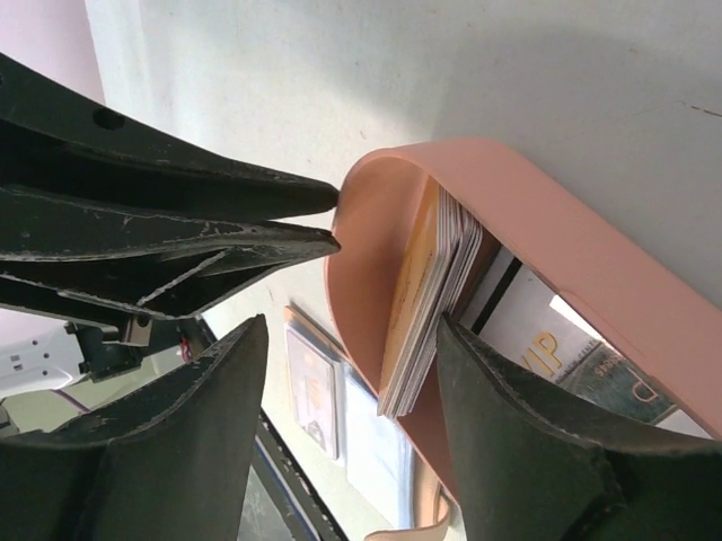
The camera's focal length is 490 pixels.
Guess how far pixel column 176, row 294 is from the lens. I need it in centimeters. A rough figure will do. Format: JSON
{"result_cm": 19}
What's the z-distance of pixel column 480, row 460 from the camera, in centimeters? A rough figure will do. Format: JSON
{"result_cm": 10}
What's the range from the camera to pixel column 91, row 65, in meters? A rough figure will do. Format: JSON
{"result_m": 0.69}
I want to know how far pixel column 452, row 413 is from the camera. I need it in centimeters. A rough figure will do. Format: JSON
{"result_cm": 12}
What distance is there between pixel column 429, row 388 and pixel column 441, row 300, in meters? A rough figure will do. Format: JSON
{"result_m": 0.06}
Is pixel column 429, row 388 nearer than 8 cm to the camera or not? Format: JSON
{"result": false}
